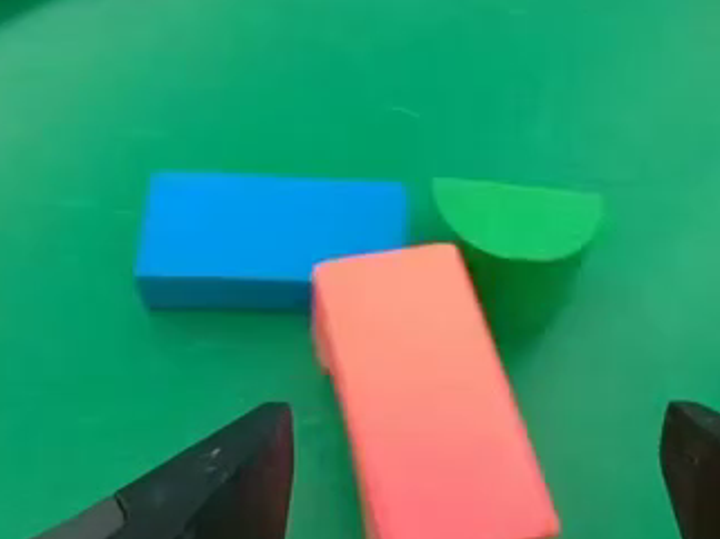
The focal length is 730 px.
**Question:** If the green half-round stays put and the blue bar seen at [263, 239] is nudged so they separate, which way is the blue bar seen at [263, 239] nudged, left or right, as the camera sees it?
**Answer:** left

**Question:** To widen the gap between the green half-round and the blue bar seen at [263, 239] by moving only the blue bar seen at [263, 239], should it be shoved left or right in the image?
**Answer:** left

